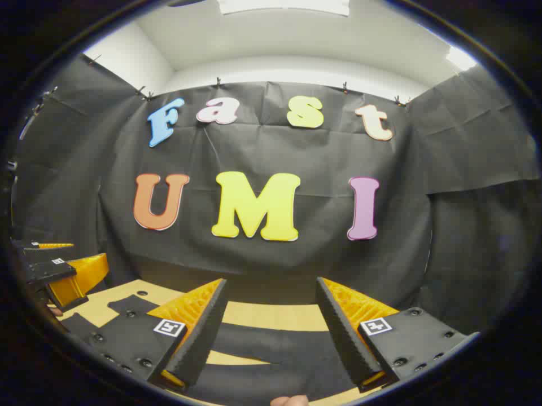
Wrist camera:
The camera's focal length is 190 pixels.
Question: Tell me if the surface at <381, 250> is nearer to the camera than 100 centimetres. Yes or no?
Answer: Yes.

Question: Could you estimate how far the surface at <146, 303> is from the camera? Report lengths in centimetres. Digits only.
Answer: 50.4

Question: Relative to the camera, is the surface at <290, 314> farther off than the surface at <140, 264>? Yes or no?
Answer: No.

